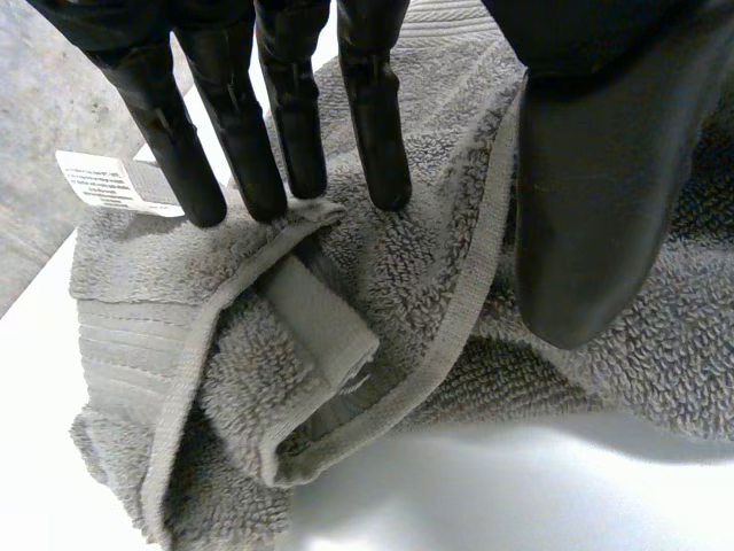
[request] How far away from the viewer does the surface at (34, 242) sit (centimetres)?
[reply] 55.7 cm
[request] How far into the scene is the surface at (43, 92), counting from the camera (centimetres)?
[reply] 57.0 cm
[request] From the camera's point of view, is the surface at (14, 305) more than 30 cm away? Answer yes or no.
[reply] yes
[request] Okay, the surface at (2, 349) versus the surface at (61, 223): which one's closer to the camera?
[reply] the surface at (2, 349)
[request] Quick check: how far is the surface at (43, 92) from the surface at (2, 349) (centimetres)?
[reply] 33.0 cm
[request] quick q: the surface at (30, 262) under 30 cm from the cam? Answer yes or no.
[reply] no
